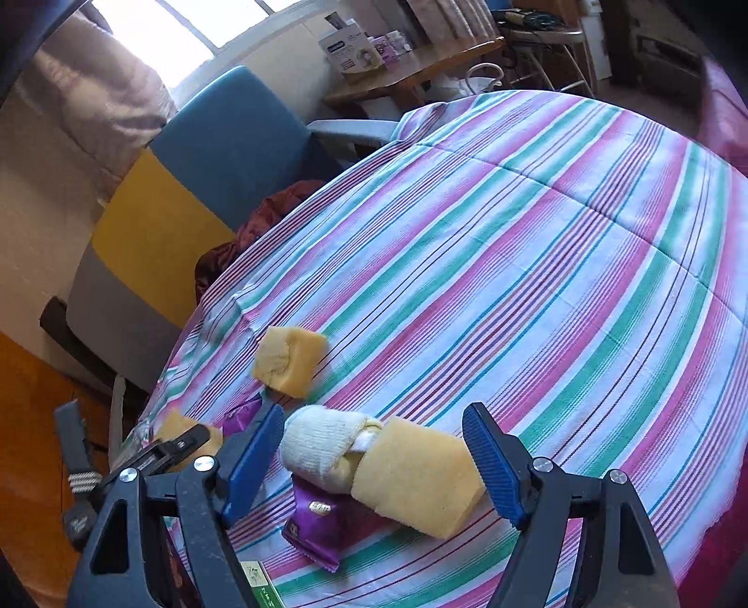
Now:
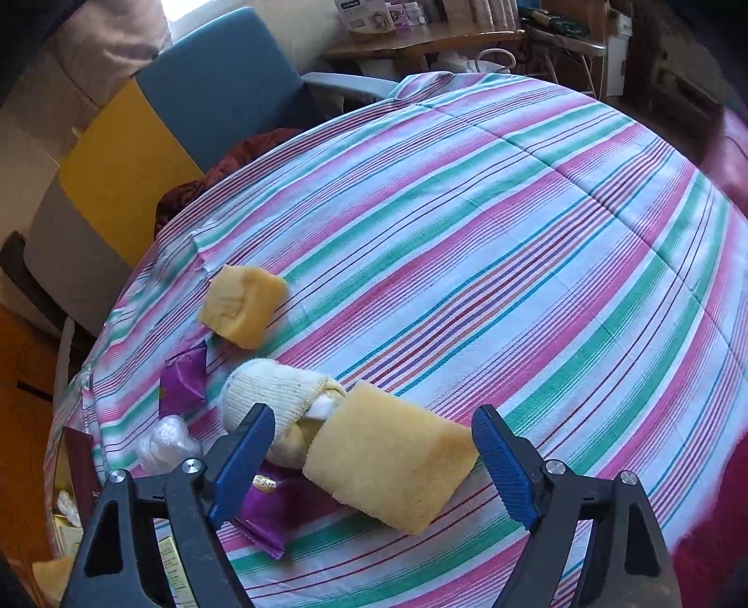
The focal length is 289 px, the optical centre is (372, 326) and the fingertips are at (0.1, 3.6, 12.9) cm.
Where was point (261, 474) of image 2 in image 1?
[318, 501]
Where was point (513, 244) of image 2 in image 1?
[519, 274]
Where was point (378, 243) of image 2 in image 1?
[401, 292]
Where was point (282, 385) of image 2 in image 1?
[330, 426]
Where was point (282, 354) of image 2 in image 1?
[329, 399]
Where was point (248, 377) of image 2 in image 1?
[301, 422]
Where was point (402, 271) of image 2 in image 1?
[424, 315]
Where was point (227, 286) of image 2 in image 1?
[273, 345]
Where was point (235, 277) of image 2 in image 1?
[280, 337]
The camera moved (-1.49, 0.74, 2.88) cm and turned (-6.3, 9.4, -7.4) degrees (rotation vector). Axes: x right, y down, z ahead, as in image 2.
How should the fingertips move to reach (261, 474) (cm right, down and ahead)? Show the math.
Match in image 1: (318, 501)
Lens distortion: too large to triangulate
Depth ≈ 13.7 cm
Right of the camera ≈ -6.2 cm
Down from the camera ≈ 8.2 cm
Offset = (right, down, depth) - fingertips = (-6.2, 8.2, 13.7) - (0.1, 3.6, 12.9) = (-6.3, 4.6, 0.8) cm
Between the fingers? no
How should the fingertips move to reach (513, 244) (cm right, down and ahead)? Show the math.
Match in image 1: (519, 274)
Lens distortion: noticeable, but triangulation still works here
Without the rotation = (519, 274) rotated by (6.3, -9.4, 7.4) degrees = (473, 261)
Disparity in x = 473 - 513 = -40 px
Pixels from centre = 473 - 372 = 101 px
Depth = (focal length × move right - pixels from centre × move ahead) / disparity = (289 × (-1.49) - 101 × 2.88) / (-40) = (-430.61 - 290.88) / (-40) = -721.49 / (-40) = 18.0 cm
Right of the camera ≈ 9.9 cm
Down from the camera ≈ -5.8 cm
Offset = (right, down, depth) - fingertips = (9.9, -5.8, 18.0) - (0.1, 3.6, 12.9) = (9.8, -9.4, 5.1) cm
Between the fingers? no
